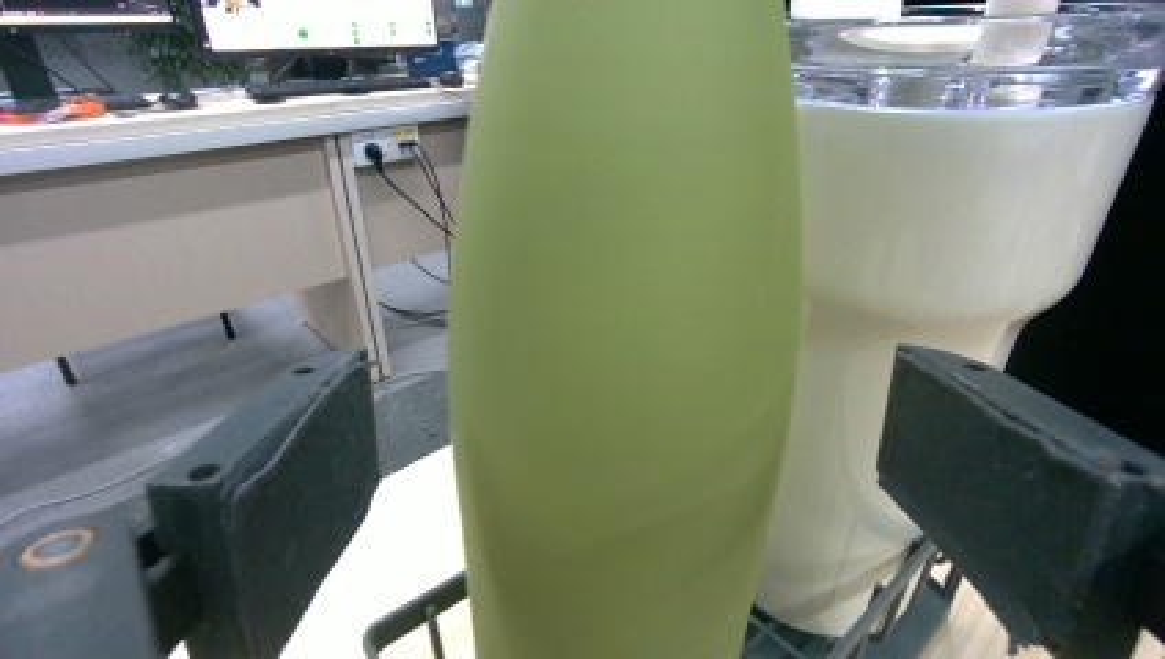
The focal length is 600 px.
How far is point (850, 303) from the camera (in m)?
0.152
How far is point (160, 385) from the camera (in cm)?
168.0
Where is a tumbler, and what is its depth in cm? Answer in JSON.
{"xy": [935, 275], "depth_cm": 14.1}
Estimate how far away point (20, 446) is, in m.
1.442
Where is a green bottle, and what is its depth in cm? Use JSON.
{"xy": [625, 330], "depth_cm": 8.4}
